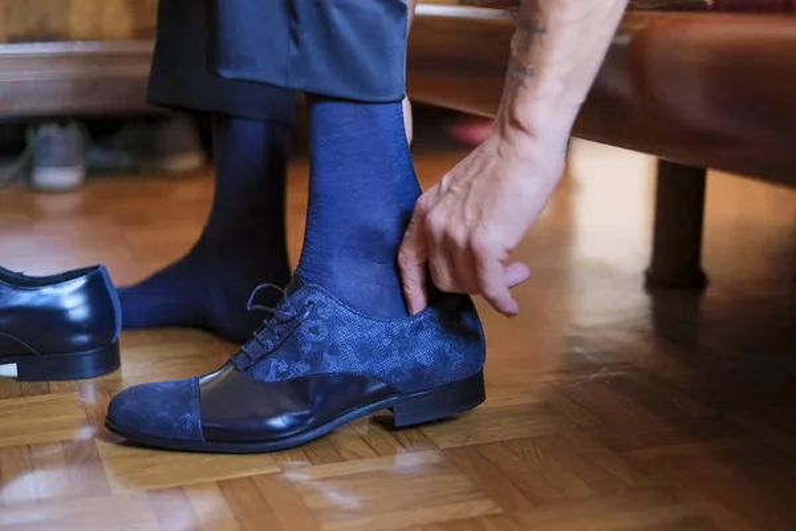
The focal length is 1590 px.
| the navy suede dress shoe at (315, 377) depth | 114.1 centimeters. |
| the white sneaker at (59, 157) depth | 228.8 centimeters. |
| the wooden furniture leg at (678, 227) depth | 164.2 centimeters. |
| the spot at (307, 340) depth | 114.1 centimeters. |
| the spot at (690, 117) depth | 111.2 centimeters. |
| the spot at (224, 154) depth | 139.4 centimeters. |
